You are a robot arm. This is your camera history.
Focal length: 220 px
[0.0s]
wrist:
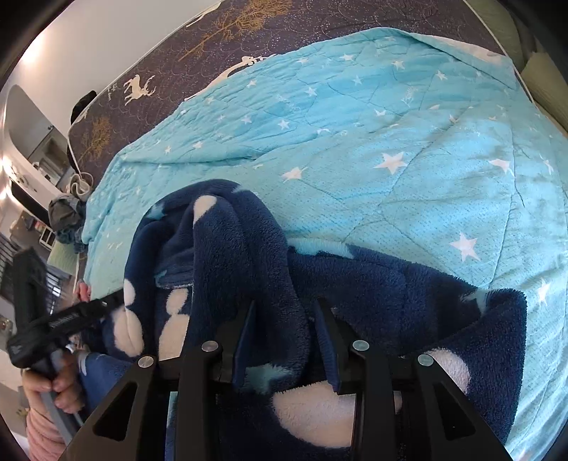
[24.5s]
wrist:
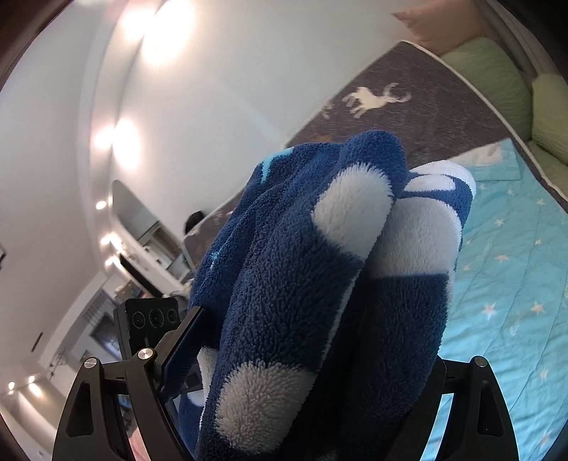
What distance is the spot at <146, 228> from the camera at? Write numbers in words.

three thousand one hundred nineteen millimetres

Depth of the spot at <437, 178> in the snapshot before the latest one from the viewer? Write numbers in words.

one hundred twenty-nine millimetres

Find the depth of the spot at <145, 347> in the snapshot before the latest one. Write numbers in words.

one hundred thirty-one millimetres

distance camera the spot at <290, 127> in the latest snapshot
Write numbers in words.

nine hundred sixty-five millimetres

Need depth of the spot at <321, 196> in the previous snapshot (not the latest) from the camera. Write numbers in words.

one hundred sixty-five millimetres

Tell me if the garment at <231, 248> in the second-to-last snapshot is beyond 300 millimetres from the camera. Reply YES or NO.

NO

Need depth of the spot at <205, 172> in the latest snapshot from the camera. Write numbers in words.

one thousand three hundred twelve millimetres

